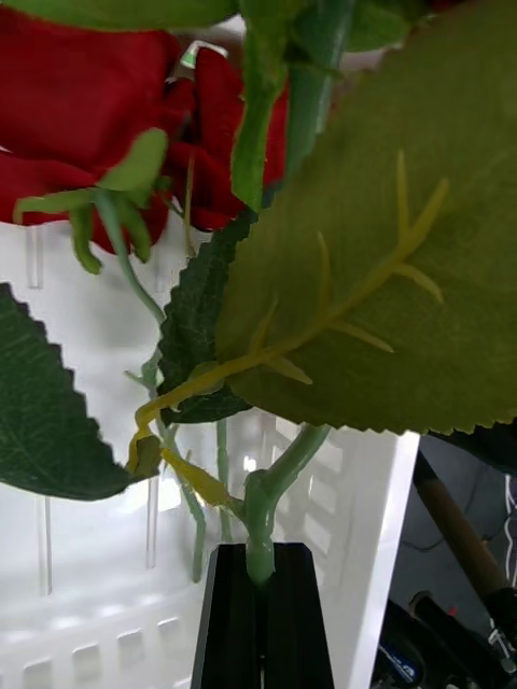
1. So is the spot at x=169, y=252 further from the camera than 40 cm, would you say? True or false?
false
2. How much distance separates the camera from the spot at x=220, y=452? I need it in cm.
26.7
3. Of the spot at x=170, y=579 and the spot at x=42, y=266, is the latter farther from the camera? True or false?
false
